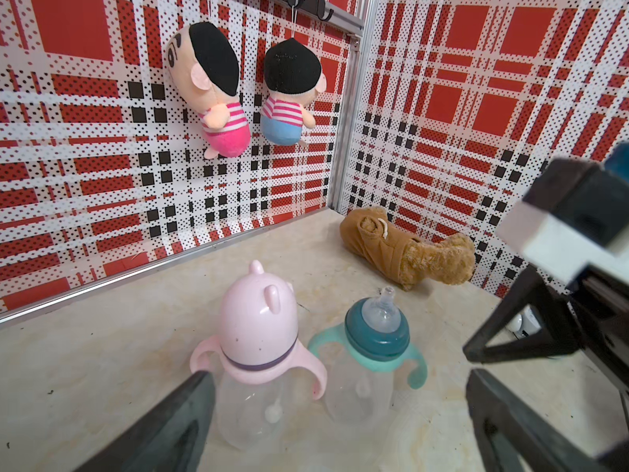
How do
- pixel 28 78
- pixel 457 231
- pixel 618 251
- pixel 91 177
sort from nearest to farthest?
pixel 618 251, pixel 28 78, pixel 91 177, pixel 457 231

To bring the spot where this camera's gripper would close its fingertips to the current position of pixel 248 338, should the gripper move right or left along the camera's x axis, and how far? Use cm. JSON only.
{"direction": "left", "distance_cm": 5.9}

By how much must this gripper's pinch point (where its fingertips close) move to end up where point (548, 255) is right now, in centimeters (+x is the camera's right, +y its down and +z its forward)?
(9.2, -4.2, 1.0)

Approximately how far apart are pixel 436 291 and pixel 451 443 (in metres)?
0.28

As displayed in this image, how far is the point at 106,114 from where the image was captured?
1.360 ft

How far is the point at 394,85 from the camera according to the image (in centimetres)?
67.0

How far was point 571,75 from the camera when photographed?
443mm

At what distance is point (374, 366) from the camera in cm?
25.1

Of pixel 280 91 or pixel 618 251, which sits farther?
pixel 280 91

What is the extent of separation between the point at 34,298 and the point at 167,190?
242mm

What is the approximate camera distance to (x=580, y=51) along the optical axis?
1.402 ft

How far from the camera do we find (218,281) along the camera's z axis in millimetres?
500

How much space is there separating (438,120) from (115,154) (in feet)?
2.15

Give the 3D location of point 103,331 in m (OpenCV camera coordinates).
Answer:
(-0.285, 0.121, 0.392)

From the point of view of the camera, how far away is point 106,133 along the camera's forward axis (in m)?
0.42

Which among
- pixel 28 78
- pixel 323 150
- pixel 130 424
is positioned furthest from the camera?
pixel 323 150

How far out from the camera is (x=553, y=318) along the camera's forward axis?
0.575ft

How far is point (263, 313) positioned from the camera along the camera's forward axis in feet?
0.69

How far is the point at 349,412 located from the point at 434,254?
0.967 feet

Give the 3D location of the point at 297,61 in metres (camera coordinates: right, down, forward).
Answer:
(-0.030, -0.300, 0.491)

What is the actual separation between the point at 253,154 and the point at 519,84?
583 millimetres

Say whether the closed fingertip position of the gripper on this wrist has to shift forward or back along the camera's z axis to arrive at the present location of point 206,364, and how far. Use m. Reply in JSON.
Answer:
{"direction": "forward", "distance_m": 0.188}

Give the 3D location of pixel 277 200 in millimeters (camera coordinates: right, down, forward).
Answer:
(-97, -91, 741)

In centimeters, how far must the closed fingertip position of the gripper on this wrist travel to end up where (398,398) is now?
30.6

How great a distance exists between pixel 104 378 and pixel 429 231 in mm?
702

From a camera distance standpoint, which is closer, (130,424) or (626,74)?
(130,424)

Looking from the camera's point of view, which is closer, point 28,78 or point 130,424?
point 130,424
